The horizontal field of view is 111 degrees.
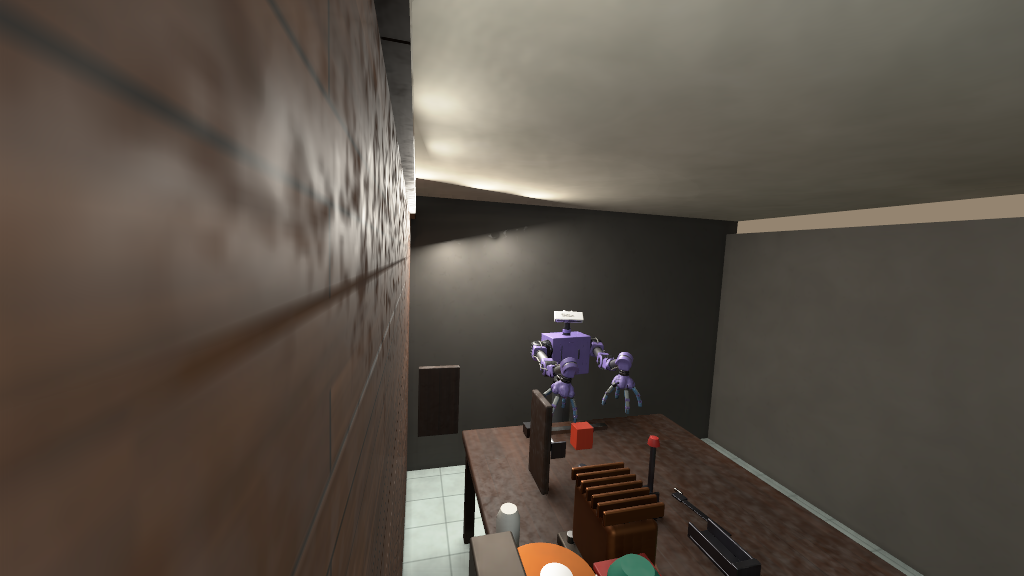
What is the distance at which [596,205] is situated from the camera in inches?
127.81

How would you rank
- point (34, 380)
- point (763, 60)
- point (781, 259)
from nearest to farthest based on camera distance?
point (34, 380) → point (763, 60) → point (781, 259)

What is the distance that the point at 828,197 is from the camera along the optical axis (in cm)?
245.7

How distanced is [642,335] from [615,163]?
2.457 m

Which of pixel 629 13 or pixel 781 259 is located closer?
pixel 629 13

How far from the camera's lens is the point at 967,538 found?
2212mm

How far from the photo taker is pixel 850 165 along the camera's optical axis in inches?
66.34

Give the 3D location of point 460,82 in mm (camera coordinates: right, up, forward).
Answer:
(-147, 588, 1026)

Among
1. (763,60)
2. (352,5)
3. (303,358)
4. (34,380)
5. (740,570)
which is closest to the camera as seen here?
(34,380)

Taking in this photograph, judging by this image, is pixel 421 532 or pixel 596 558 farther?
pixel 421 532

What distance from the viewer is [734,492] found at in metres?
1.956

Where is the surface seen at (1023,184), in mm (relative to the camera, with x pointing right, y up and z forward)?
(2710, 548, 1902)

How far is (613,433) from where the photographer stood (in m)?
2.567

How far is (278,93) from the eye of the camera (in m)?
0.139

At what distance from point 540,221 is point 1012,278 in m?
2.987

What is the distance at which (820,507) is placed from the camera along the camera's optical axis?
301.1 cm

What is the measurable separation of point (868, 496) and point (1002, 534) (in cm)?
65.1

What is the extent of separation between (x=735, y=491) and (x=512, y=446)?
1278mm

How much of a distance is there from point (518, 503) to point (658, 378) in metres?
2.640

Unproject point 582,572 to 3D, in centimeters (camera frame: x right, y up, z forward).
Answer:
(22.2, -89.5, 113.0)

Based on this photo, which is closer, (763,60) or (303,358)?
(303,358)

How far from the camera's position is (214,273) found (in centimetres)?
9.7

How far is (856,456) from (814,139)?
2782 millimetres
